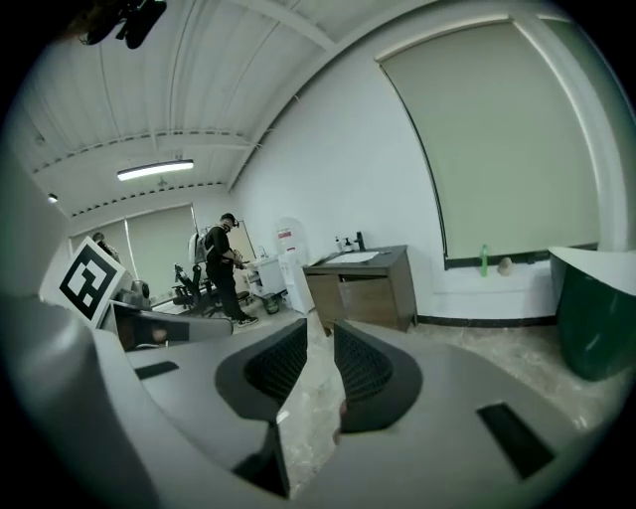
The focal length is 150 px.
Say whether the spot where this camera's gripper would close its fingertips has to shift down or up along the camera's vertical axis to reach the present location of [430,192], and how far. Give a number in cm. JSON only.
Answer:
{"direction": "up", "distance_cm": 47.3}

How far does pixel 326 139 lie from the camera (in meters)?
1.383

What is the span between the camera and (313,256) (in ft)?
6.604

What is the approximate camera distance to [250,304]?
2.773 m

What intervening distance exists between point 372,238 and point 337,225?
41.6 centimetres

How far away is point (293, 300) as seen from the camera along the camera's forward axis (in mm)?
2109

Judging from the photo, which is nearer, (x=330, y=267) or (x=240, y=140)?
(x=330, y=267)

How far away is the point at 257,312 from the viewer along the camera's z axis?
234.3cm

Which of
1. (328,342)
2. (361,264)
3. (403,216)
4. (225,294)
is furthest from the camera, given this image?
(225,294)

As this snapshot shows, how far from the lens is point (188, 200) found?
2.957 m

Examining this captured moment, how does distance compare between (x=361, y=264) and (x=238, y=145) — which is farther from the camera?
(x=238, y=145)

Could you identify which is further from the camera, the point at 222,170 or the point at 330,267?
the point at 222,170

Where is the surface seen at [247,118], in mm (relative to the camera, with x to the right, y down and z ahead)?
(-1095, -1971, 1702)

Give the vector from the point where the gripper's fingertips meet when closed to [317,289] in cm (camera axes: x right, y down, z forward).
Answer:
(-2.0, 31.1, 120.6)

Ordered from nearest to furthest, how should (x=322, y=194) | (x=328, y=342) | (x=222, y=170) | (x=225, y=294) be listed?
(x=328, y=342), (x=322, y=194), (x=225, y=294), (x=222, y=170)

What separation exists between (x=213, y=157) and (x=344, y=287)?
3.327 m

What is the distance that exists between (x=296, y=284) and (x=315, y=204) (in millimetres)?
1067

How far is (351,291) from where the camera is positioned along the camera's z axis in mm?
1029

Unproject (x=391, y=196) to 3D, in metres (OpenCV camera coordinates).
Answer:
(0.585, -0.439, 1.138)

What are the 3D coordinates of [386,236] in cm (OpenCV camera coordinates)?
(57.9, -11.6, 125.7)

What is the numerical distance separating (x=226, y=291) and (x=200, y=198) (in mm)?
2828

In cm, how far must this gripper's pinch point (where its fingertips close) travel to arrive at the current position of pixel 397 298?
92.0

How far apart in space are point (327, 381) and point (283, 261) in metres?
1.503

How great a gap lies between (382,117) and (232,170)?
11.341 feet

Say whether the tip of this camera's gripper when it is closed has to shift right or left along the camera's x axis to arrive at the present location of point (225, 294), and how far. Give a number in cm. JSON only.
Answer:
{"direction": "left", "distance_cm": 144.2}

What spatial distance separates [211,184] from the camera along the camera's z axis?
330.6cm

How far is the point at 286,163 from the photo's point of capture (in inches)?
74.60
